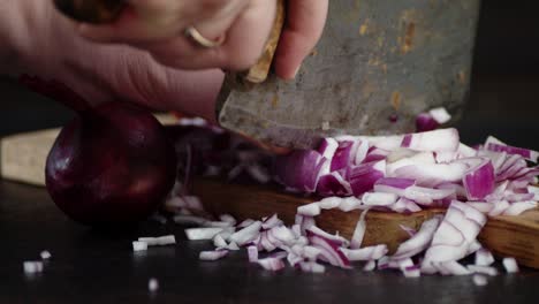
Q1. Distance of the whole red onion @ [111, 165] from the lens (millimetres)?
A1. The camera is 775 millimetres from the whole red onion @ [111, 165].

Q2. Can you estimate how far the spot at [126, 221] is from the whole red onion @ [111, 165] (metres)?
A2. Around 0.039 metres.

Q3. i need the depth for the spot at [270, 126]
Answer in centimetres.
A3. Around 78.9 centimetres.

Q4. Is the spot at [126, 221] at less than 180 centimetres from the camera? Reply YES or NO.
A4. YES

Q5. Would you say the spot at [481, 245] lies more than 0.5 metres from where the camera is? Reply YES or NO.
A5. YES

